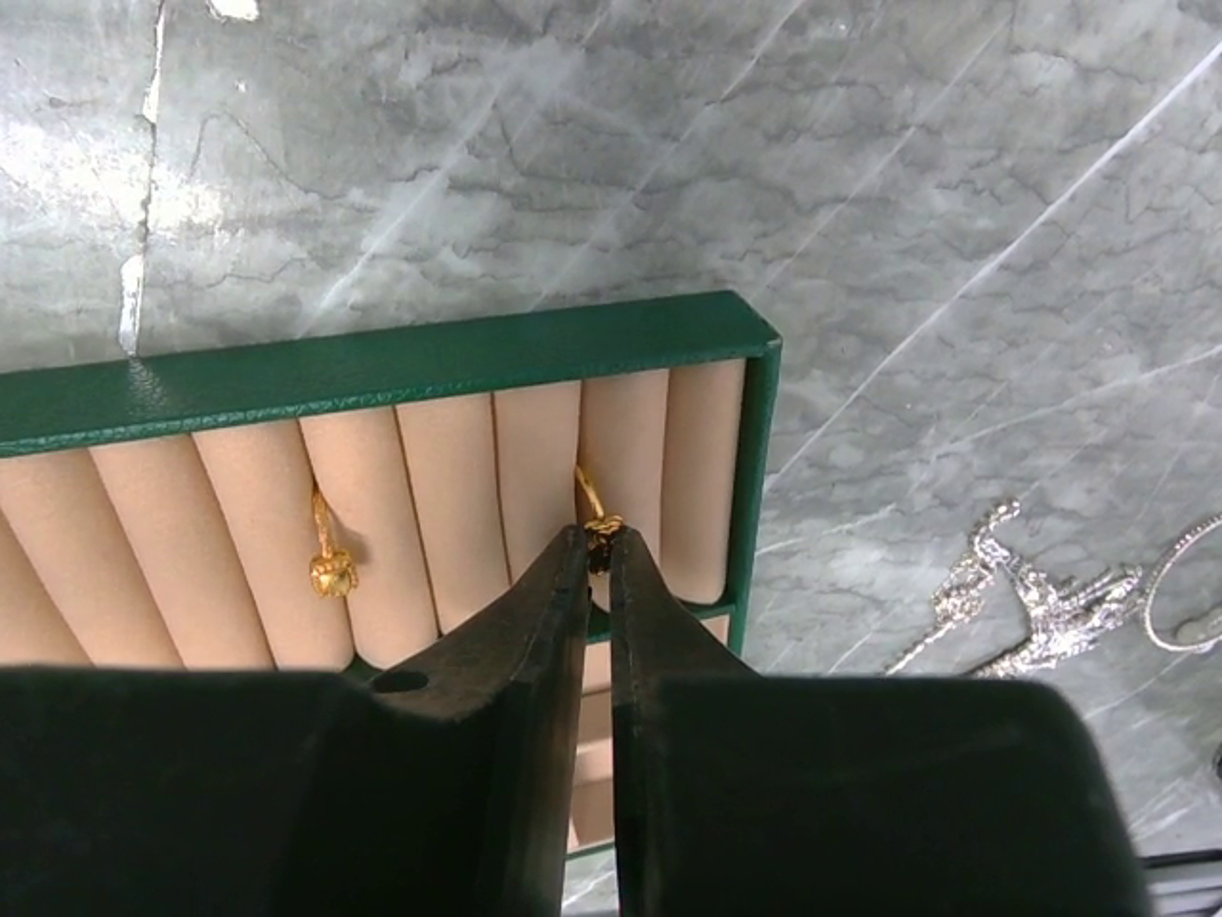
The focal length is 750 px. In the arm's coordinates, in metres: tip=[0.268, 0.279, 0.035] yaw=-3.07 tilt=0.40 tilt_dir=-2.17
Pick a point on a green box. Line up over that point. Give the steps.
Green box: pixel (180, 392)
Where the gripper would land: (598, 547)
Error right in the picture: about -0.066 m
Error up in the picture: about 0.040 m
Picture right, in the arm's axes = (cos(yaw), sin(yaw)) = (cos(-3.07), sin(-3.07)) = (-0.997, -0.072)
Picture up, in the arm's axes = (-sin(yaw), cos(yaw)) = (0.072, -0.997)
Move = error right * picture right + error up * picture up = -0.066 * (-0.997, -0.072) + 0.040 * (0.072, -0.997) = (0.069, -0.035) m
Goal = tip + move = (0.268, 0.279) + (0.069, -0.035) = (0.337, 0.244) m
Length of the move = sqrt(0.069^2 + (-0.035)^2) = 0.077 m
Lined up before the move (within 0.02 m)? 0.077 >= 0.02, so no
